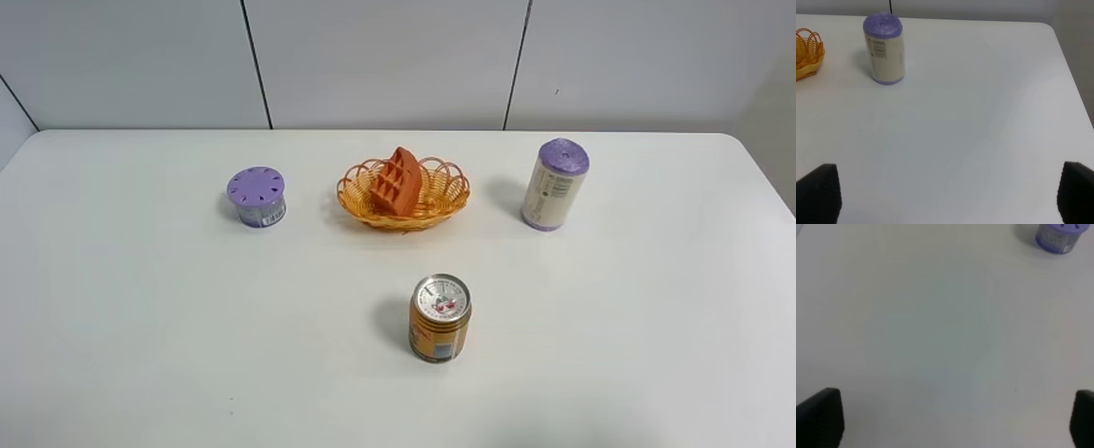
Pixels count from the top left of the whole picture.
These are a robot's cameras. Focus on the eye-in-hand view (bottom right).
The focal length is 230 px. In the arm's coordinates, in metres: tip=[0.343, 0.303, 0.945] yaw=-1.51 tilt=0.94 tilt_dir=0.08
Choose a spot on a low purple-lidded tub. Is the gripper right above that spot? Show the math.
Low purple-lidded tub: at (1058, 237)
Going straight down, the gripper lands at: (949, 444)
Error right in the image ~ 0.192 m
Error up in the image ~ 0.317 m
Image right, in the arm's axes = (cos(yaw), sin(yaw)) = (cos(-1.51), sin(-1.51)) = (0.061, -0.998)
Image up, in the arm's axes = (-sin(yaw), cos(yaw)) = (0.998, 0.061)
Move = error right * image right + error up * image up = 0.192 * (0.061, -0.998) + 0.317 * (0.998, 0.061) = (0.328, -0.172) m
Goal = tip + move = (0.343, 0.303) + (0.328, -0.172) = (0.671, 0.131) m
Distance to move = sqrt(0.328**2 + (-0.172)**2) = 0.370 m
Lined up (within 0.02 m)? 0.370 >= 0.02, so no
